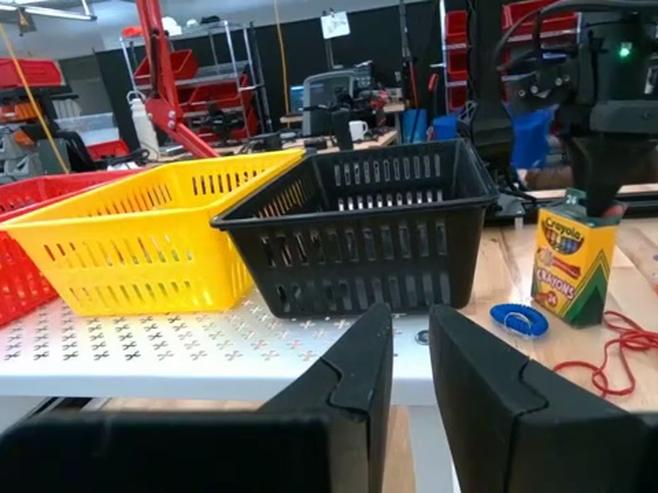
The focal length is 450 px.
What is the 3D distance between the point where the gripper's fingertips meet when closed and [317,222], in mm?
83

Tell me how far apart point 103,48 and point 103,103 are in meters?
0.520

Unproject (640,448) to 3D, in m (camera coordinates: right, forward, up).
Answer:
(0.025, 0.033, -0.016)

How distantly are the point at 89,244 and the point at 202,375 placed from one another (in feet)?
0.293

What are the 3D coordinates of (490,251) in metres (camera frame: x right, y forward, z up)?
(0.219, 0.585, -0.006)

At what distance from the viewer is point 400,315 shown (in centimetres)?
19.9

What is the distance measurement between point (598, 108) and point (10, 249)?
39.1cm

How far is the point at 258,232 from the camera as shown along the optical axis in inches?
7.48

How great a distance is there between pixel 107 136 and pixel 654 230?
8.992 feet

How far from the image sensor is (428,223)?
172 millimetres

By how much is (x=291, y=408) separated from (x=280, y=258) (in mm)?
138

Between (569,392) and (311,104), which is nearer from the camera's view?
(569,392)

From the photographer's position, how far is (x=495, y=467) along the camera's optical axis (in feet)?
0.207

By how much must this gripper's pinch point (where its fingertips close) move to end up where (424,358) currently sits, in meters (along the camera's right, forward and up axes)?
(0.016, 0.059, -0.023)

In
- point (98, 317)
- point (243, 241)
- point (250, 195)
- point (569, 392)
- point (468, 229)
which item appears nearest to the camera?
point (569, 392)

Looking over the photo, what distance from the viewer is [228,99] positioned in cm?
390.4

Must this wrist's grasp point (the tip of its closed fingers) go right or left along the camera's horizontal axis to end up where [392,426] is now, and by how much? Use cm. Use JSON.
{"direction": "right", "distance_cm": 2.6}

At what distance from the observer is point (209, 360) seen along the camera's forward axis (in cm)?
19.0

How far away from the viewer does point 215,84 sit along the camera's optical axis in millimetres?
3935

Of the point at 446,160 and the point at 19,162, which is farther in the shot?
the point at 19,162

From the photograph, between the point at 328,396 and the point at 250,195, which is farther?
the point at 250,195

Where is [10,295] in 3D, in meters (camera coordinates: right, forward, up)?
(-0.171, 0.254, -0.026)

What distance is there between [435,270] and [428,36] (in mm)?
4584

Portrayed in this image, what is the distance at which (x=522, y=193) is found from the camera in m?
0.688

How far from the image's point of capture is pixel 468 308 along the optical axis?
455mm

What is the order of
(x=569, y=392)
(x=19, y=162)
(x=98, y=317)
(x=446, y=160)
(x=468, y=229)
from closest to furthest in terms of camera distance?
1. (x=569, y=392)
2. (x=468, y=229)
3. (x=98, y=317)
4. (x=446, y=160)
5. (x=19, y=162)

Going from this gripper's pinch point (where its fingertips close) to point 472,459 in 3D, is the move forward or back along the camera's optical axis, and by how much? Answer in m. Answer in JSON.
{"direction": "back", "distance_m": 0.034}
